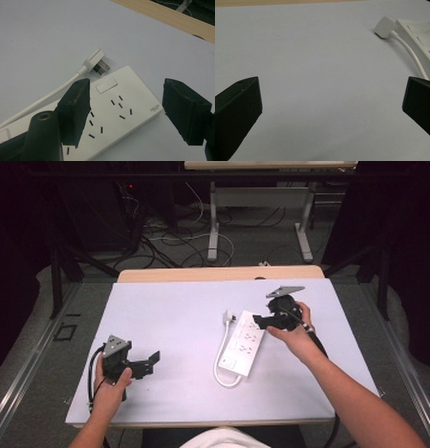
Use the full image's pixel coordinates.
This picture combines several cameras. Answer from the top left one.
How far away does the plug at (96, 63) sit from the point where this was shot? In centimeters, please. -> Around 22.6 centimeters
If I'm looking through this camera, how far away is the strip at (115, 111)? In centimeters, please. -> Around 19.0 centimeters
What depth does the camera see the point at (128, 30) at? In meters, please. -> Around 0.309 meters
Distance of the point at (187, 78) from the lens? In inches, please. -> Around 9.7 inches
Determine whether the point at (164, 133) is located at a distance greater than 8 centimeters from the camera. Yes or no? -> Yes
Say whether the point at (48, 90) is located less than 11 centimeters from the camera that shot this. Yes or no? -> No
